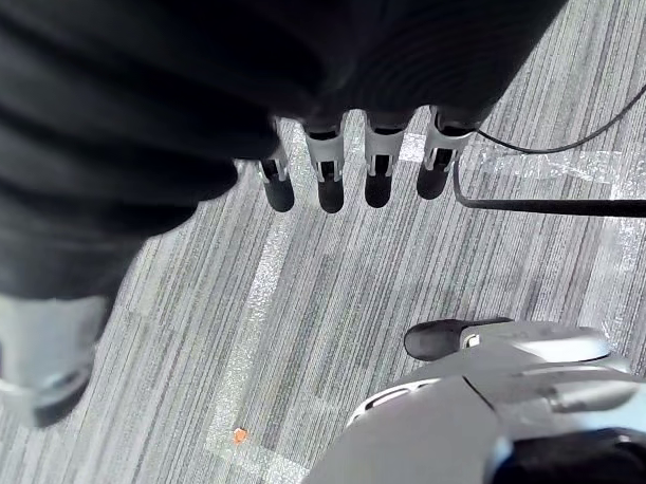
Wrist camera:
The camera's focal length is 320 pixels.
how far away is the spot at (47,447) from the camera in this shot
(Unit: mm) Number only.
768

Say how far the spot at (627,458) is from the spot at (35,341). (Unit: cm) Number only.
15.4

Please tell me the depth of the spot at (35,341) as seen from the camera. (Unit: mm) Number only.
86

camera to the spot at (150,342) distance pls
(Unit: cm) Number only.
74.7

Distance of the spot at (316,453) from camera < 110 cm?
yes

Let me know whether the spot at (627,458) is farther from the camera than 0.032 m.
yes

